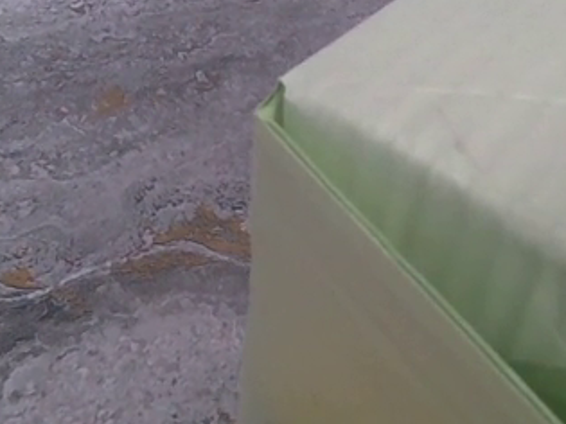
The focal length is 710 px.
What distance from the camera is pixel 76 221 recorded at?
0.16 meters

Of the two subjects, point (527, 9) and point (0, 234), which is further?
point (0, 234)

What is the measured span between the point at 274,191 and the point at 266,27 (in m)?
0.14

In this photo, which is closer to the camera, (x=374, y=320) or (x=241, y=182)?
(x=374, y=320)

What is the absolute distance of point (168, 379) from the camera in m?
0.15

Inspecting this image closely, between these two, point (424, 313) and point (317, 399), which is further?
point (317, 399)

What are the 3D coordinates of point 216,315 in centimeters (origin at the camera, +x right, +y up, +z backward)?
(-1.4, -2.2, -15.5)

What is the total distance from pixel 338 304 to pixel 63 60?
12.9 cm

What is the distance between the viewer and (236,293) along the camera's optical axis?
159 mm

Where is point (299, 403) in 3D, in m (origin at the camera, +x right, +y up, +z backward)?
(0.002, -0.023, -0.087)

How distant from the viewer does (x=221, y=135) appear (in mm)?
178

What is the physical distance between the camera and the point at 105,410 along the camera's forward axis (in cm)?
14.0

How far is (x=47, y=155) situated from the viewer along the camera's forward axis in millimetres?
163

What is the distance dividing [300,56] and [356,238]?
0.476 ft

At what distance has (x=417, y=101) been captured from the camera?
61 millimetres

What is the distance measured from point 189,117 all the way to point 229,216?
2.8cm

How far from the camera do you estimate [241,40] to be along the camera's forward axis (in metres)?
0.20

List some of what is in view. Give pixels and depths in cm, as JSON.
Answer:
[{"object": "paper box", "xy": [527, 128], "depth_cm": 5.9}, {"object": "marble table", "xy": [24, 40], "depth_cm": 17.5}]
